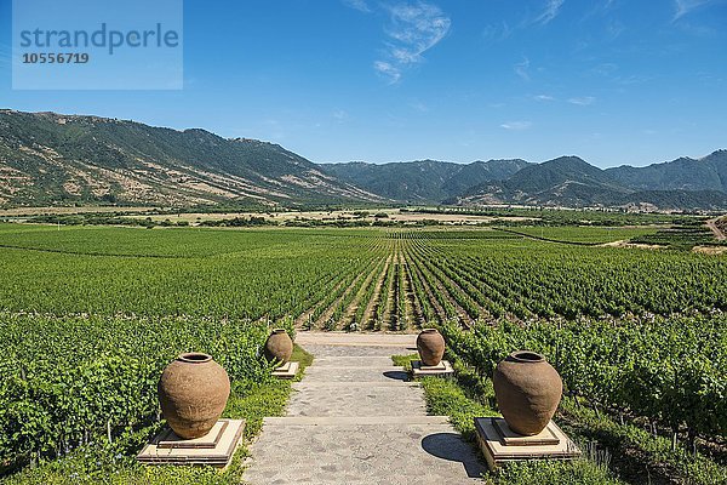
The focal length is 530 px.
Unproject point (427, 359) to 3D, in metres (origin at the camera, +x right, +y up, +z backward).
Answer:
(2.01, -3.69, -16.66)

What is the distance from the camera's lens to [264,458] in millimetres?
9258

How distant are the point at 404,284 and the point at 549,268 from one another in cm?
1532

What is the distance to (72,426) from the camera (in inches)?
390

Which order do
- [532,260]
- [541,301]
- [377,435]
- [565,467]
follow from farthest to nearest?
1. [532,260]
2. [541,301]
3. [377,435]
4. [565,467]

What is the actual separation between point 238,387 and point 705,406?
10591 millimetres

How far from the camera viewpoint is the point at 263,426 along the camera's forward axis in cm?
1105

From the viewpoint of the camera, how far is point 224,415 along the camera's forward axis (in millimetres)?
11828

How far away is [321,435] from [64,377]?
17.0 feet

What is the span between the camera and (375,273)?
54562 millimetres

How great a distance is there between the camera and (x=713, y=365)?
12.2 m

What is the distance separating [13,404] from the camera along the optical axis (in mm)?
9375

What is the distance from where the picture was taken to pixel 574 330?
2159cm

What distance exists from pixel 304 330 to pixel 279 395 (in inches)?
614

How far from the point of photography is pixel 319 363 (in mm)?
20062

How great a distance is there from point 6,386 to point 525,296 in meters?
34.7

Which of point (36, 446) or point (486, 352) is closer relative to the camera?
point (36, 446)

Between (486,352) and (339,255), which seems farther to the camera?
(339,255)

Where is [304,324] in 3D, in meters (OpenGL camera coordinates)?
(-3.42, -4.76, -30.69)

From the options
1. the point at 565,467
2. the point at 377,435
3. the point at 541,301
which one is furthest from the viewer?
the point at 541,301

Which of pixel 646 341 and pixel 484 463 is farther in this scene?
pixel 646 341

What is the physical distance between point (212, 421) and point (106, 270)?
4546cm

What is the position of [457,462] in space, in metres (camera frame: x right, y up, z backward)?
(1.64, -3.83, -9.19)
